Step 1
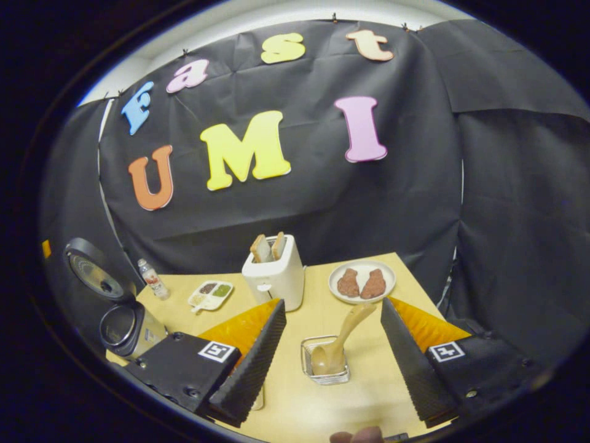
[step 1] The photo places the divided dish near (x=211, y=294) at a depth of 62 cm.
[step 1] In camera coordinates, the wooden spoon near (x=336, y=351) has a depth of 26 cm.
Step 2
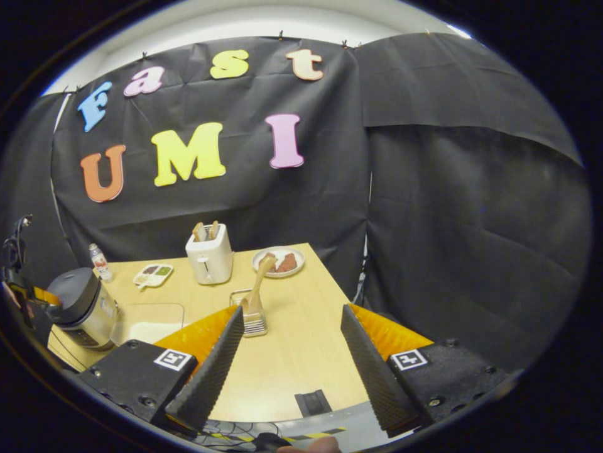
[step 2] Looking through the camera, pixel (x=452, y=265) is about 65 cm away.
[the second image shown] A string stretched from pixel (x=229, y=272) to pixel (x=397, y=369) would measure 69 cm.
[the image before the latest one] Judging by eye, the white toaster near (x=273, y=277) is 46 cm from the camera.
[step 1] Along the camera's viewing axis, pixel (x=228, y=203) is 79 cm out.
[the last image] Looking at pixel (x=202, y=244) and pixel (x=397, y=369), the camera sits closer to pixel (x=397, y=369).
